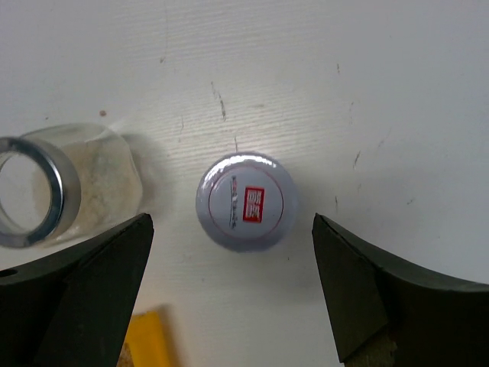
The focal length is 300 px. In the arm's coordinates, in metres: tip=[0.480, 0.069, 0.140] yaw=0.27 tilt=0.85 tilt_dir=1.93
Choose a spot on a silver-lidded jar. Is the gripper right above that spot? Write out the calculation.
Silver-lidded jar: pixel (104, 181)
Spot straight below the gripper: (238, 214)
Offset right in the image ≈ -0.133 m
Offset up in the image ≈ 0.016 m
Image right, in the arm's axes = (cos(yaw), sin(yaw)) = (cos(0.27), sin(0.27)) = (0.964, 0.267)
Image up, in the arm's axes = (-sin(yaw), cos(yaw)) = (-0.267, 0.964)
Move = offset right × image right + offset up × image up = -0.133 × (0.964, 0.267) + 0.016 × (-0.267, 0.964) = (-0.132, -0.020) m
Goal = tip + move = (0.480, 0.069) + (-0.132, -0.020) = (0.348, 0.049) m
Distance to move = √((-0.132)² + (-0.020)²) = 0.134 m
Lined up (within 0.02 m)? 0.134 ≥ 0.02, so no
